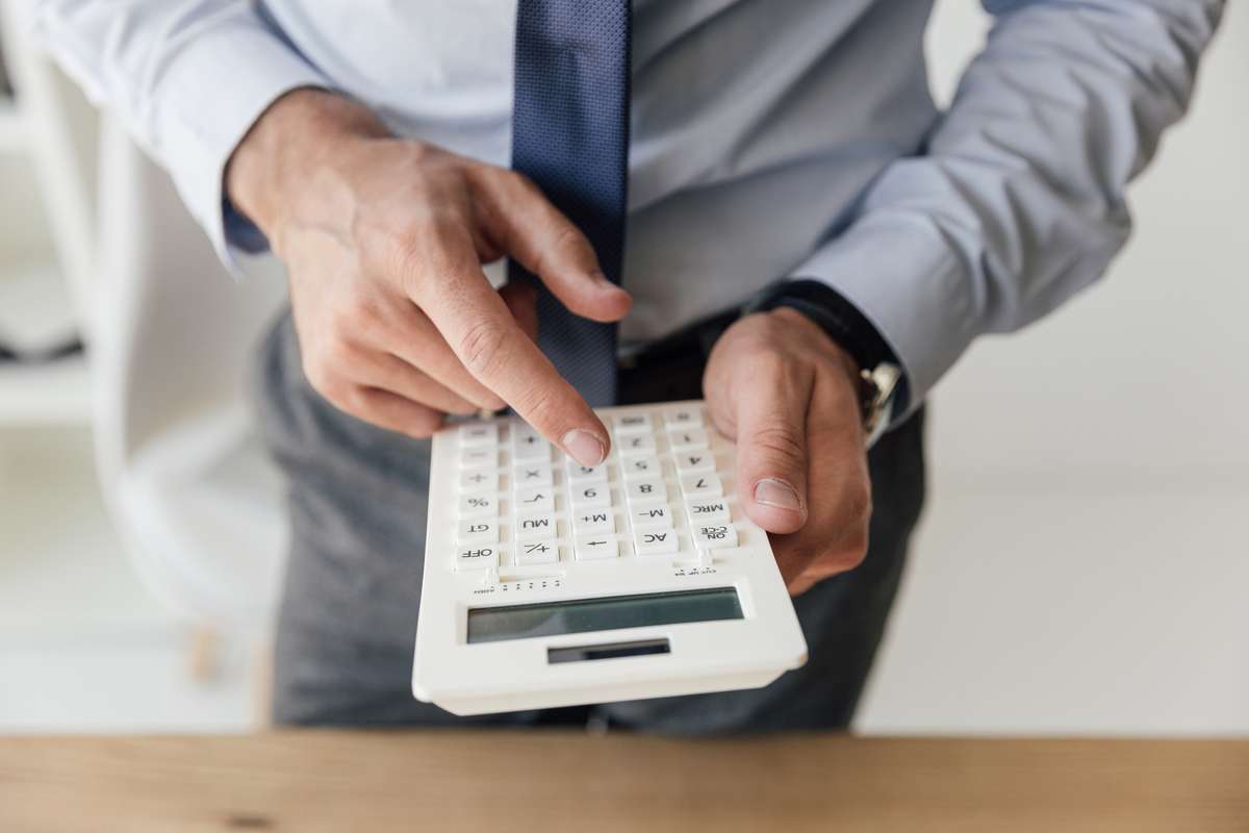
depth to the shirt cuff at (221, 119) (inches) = 25
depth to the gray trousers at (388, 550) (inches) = 30
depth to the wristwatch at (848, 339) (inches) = 24
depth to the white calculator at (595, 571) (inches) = 20
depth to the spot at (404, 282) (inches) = 22
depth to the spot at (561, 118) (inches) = 23
